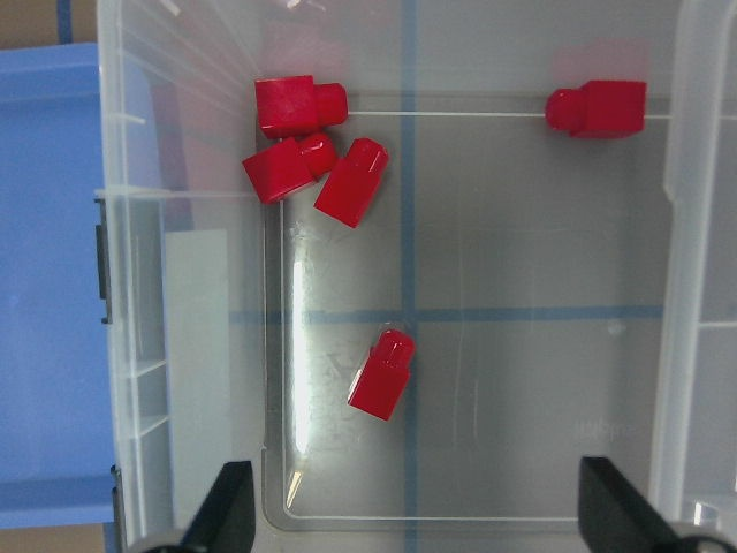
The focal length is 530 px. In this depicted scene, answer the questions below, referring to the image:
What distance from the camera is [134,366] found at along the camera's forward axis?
0.228 m

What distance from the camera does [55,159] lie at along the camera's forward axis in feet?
1.261

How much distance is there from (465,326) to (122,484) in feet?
0.807

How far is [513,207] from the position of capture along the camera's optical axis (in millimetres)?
383

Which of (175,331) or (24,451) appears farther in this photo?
(24,451)

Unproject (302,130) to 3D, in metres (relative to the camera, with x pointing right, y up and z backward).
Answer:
(-0.045, 0.097, -0.350)

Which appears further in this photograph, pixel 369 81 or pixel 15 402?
pixel 15 402

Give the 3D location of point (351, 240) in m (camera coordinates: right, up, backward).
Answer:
(-0.014, 0.028, -0.387)

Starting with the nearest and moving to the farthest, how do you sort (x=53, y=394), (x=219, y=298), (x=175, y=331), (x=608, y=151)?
1. (x=175, y=331)
2. (x=219, y=298)
3. (x=608, y=151)
4. (x=53, y=394)

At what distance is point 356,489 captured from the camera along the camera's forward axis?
1.349 feet

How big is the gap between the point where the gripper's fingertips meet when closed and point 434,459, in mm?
262

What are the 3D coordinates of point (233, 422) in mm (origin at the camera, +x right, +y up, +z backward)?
(-88, -91, -339)

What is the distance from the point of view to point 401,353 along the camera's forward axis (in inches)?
14.66

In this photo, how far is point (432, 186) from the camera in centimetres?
38.1

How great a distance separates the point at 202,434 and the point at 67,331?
178 millimetres

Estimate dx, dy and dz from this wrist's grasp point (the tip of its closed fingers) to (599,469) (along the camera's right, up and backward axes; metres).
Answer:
(0.045, 0.009, 0.026)

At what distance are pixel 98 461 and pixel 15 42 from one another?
314 mm

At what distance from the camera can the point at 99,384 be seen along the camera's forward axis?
0.405 m

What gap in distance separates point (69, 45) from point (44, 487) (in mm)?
324

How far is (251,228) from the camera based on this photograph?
1.189 feet

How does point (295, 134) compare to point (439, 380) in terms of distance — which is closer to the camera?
point (295, 134)

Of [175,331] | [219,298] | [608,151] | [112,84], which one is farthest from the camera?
[608,151]

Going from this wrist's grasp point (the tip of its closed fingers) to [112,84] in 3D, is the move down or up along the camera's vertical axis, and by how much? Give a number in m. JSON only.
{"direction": "up", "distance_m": 0.134}

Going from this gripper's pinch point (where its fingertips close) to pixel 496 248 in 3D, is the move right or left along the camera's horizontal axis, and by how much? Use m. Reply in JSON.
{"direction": "right", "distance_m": 0.078}

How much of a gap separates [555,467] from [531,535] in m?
0.058

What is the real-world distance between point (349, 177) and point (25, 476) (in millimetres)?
344

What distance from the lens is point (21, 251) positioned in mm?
392
